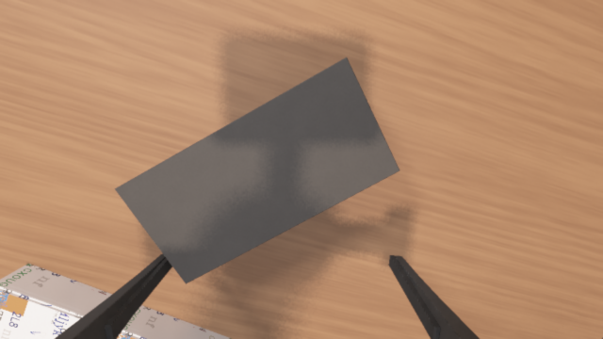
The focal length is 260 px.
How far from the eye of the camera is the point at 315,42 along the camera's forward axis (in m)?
0.118

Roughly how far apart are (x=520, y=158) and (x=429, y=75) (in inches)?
2.65

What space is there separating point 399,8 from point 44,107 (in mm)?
170

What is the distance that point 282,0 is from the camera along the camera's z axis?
114mm

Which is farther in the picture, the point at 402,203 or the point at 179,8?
the point at 402,203

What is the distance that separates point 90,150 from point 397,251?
0.166 meters

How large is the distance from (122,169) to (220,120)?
0.055 metres

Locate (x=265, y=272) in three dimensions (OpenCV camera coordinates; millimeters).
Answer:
(-20, 57, 141)

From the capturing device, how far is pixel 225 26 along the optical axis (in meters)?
0.115

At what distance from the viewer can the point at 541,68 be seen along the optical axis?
0.125 meters

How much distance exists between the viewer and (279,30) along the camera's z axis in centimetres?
11.6

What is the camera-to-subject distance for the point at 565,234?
14.5 cm

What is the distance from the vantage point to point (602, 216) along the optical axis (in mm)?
143

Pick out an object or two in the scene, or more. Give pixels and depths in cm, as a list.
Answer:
- block (262,173): 10.4 cm

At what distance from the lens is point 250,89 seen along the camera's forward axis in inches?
4.77

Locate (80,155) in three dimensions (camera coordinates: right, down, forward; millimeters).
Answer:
(-107, -7, 124)
